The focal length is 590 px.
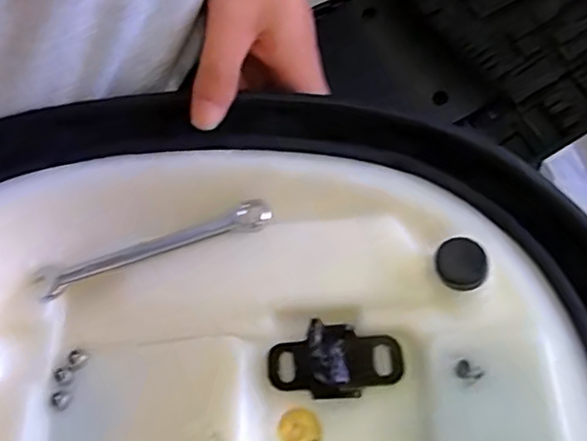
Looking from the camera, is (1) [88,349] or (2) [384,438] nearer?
(2) [384,438]

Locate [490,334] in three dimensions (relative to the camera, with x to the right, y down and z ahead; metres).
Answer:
(0.082, 0.047, 0.267)

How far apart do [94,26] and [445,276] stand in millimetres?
195

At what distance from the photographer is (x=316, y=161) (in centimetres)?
30.8

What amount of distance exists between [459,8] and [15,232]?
0.858m

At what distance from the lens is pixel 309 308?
0.302 metres

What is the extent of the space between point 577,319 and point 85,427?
23.7 centimetres

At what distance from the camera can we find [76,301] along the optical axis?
317mm

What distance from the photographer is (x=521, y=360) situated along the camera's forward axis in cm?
25.9

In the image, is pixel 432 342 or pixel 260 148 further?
pixel 260 148

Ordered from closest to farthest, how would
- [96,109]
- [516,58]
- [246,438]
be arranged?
[246,438], [96,109], [516,58]

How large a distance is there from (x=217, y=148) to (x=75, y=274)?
0.349 feet

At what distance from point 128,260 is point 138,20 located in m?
0.129

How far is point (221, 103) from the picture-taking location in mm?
286

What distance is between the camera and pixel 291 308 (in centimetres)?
30.3

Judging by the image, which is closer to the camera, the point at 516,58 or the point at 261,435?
the point at 261,435

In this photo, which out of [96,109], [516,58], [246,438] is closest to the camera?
[246,438]

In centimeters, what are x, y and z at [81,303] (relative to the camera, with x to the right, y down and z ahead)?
(-11.6, 4.5, 31.7)

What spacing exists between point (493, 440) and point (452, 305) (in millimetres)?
56

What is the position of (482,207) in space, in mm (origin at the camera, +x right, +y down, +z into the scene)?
(88, -8, 293)

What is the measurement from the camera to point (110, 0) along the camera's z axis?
0.833 feet

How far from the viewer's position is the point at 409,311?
0.283 m

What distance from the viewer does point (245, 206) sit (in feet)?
1.013
